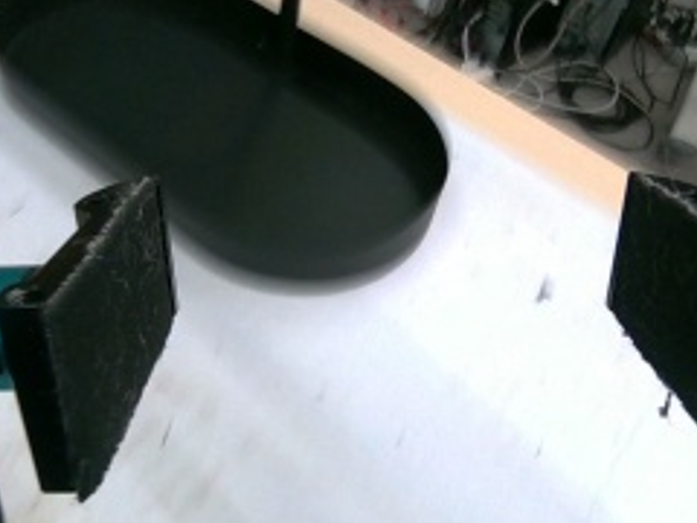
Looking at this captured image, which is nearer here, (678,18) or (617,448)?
(617,448)

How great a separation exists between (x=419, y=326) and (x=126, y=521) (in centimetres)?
14.9

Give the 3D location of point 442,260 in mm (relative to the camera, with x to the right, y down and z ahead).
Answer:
(49, -1, 329)

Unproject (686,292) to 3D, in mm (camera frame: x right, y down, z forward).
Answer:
(48, 4, 90)

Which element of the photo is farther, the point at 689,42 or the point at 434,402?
the point at 689,42

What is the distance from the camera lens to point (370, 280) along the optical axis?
31.4 centimetres

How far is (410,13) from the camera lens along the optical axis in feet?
5.624

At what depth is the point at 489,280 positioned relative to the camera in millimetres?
324

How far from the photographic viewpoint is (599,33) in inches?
61.69

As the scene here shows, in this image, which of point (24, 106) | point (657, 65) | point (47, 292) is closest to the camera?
point (47, 292)

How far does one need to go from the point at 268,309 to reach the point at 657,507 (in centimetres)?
18.5

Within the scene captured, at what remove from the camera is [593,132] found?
1495 millimetres

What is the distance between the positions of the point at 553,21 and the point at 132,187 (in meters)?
1.701

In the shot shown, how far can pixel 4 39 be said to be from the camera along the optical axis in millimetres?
375

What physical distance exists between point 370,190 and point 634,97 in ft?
4.899

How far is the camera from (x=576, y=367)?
29.9 centimetres

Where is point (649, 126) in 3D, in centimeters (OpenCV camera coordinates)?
(73.0, -32.9, 153.1)

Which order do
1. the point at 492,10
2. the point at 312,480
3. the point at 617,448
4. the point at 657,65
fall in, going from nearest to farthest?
the point at 312,480, the point at 617,448, the point at 492,10, the point at 657,65

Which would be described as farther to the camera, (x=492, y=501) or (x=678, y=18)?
(x=678, y=18)

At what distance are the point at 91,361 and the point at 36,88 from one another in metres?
0.303

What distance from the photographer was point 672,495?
266mm

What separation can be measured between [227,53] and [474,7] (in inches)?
52.19

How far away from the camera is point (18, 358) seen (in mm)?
70
